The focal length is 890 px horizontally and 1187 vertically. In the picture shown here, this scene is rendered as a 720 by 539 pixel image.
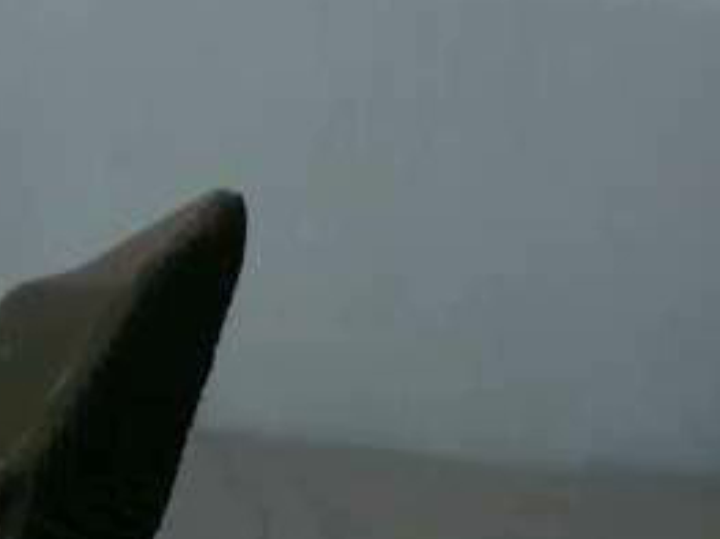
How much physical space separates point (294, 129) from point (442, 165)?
0.127 metres

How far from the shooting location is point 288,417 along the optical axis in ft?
2.811

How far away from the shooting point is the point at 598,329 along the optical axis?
2.575 ft

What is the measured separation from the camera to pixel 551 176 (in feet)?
2.453

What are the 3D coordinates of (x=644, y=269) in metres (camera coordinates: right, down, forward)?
(0.253, 0.001, 0.760)

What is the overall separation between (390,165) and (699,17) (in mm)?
276

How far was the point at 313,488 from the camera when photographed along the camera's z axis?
0.765m

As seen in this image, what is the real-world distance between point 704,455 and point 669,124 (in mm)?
253

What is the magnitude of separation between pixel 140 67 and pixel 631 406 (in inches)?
19.14

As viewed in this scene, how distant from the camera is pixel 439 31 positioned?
0.732 m

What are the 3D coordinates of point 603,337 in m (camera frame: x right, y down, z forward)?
(0.222, 0.047, 0.787)

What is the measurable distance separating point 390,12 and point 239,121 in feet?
0.478

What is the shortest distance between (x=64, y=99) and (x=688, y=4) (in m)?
0.522

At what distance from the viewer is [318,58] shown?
0.756 meters

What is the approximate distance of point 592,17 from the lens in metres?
0.707

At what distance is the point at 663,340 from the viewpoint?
0.778 meters

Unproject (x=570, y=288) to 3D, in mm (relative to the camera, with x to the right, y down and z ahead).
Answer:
(189, 13, 777)

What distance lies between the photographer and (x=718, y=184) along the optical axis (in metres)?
0.725
